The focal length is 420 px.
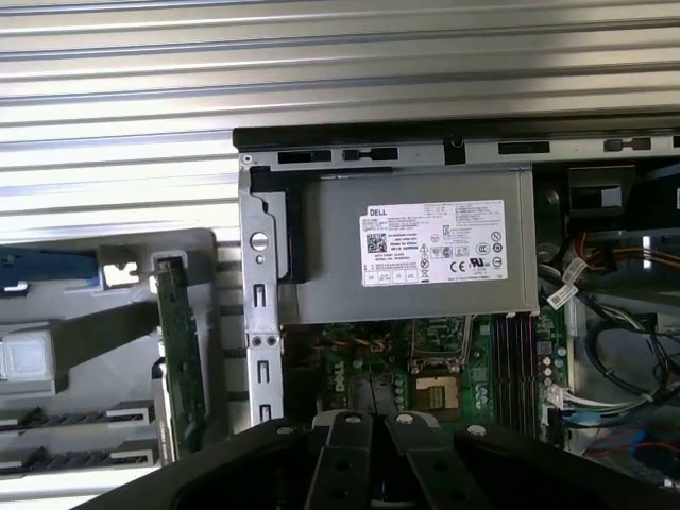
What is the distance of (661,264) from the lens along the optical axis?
365 mm

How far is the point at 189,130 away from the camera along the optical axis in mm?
375

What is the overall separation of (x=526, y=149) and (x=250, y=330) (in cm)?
16.7

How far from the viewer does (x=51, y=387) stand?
1.182ft

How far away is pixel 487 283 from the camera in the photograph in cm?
22.4

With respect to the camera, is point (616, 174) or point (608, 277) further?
point (608, 277)

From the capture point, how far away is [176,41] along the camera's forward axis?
37.3 centimetres

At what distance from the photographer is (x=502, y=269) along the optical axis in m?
0.224

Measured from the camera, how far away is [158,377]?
11.93 inches

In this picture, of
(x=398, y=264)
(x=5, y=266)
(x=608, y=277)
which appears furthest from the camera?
(x=608, y=277)

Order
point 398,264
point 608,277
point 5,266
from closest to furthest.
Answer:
point 398,264
point 5,266
point 608,277

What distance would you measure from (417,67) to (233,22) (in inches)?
6.66

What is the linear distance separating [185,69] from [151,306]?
21.4cm

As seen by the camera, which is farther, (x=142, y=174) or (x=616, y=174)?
(x=142, y=174)

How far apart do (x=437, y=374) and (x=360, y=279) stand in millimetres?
188

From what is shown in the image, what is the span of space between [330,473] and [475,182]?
17.8 centimetres

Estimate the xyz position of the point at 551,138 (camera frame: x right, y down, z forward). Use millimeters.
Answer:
(108, -62, 213)

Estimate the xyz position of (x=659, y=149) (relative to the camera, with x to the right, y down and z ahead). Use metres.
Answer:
(0.165, -0.057, 0.216)

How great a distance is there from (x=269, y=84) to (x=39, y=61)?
208 millimetres

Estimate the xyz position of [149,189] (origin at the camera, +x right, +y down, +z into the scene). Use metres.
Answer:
(-0.172, -0.063, 0.376)

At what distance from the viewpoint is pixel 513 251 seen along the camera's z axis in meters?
0.224

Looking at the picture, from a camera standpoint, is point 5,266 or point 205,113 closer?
point 5,266

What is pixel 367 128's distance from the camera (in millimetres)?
212
